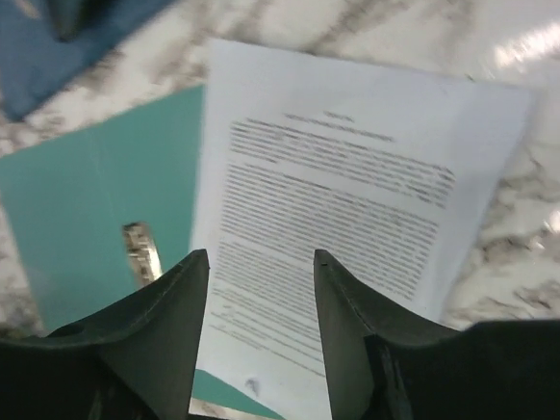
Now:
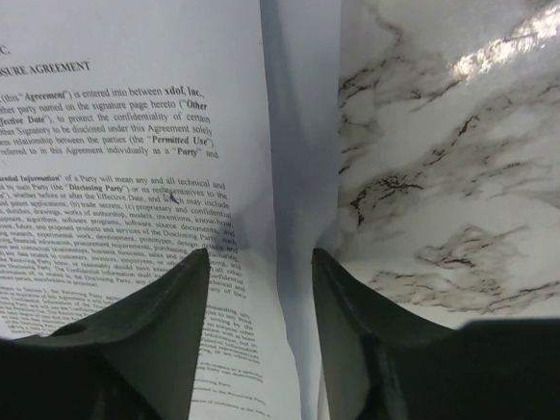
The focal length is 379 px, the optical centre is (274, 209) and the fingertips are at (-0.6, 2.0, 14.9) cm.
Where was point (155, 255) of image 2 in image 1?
[362, 254]
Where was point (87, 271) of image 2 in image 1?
[306, 250]
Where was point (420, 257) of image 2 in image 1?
[516, 294]
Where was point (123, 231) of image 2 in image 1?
[349, 232]
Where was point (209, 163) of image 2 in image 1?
[435, 209]
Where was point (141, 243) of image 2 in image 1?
[357, 243]
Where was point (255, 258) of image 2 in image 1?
[430, 274]
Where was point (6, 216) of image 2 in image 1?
[277, 200]
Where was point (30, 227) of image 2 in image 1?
[287, 211]
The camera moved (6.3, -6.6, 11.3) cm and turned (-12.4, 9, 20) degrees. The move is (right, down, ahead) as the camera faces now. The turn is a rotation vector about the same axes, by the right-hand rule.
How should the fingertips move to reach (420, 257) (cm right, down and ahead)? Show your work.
Same point in image 1: (516, 294)
Lens distortion: small
Corrected for the turn = (516, 294) rotated by (12.4, -9, -20) degrees = (439, 138)
Shift in y = 138 - 257 = -119 px
Pixels from centre = 138 - 209 = -71 px
Depth = (focal length * move down - pixels from centre * move ahead) / shift = (379 * (-6.6) - (-71) * 11.3) / (-119) = (-2501.4 - (-802.3)) / (-119) = -1699.1 / (-119) = 14.3 cm
Right of the camera = (x - centre x) * depth / focal length = (420 - 274) * 14.3 / 379 = 5.5 cm
Down from the camera = (y - centre y) * depth / focal length = (257 - 209) * 14.3 / 379 = 1.8 cm
Offset = (right, down, depth) - fingertips = (5.5, 1.8, 14.3) - (-0.6, 2.0, 14.9) = (6.1, -0.2, -0.6) cm
Would the fingertips close on that exact spot? no
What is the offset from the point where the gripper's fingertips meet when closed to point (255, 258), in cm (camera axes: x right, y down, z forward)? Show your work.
Same point in image 1: (430, 274)
Lens distortion: small
Corrected for the turn = (430, 274) rotated by (12.4, -9, -20) degrees = (363, 147)
Shift in y = 147 - 258 = -111 px
Pixels from centre = 147 - 209 = -62 px
Depth = (focal length * move down - pixels from centre * move ahead) / shift = (379 * (-6.6) - (-62) * 11.3) / (-111) = (-2501.4 - (-700.6)) / (-111) = -1800.8 / (-111) = 16.2 cm
Right of the camera = (x - centre x) * depth / focal length = (255 - 274) * 16.2 / 379 = -0.8 cm
Down from the camera = (y - centre y) * depth / focal length = (258 - 209) * 16.2 / 379 = 2.1 cm
Offset = (right, down, depth) - fingertips = (-0.8, 2.1, 16.2) - (-0.6, 2.0, 14.9) = (-0.2, 0.1, 1.3) cm
Would the fingertips close on that exact spot? maybe
